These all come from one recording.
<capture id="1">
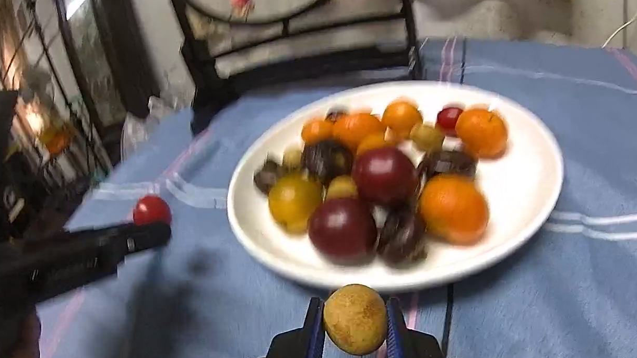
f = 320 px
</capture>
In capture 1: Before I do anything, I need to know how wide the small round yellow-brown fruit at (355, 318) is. 2.3 cm.
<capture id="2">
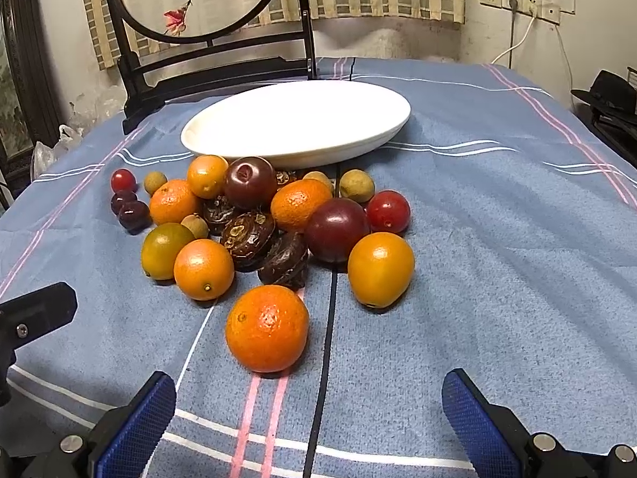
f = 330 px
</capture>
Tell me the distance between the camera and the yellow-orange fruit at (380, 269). 16.6 cm.
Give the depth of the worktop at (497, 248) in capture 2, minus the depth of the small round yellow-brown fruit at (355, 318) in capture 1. 8.9 cm.
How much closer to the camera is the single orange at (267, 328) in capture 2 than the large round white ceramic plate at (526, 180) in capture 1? 6.2 cm.
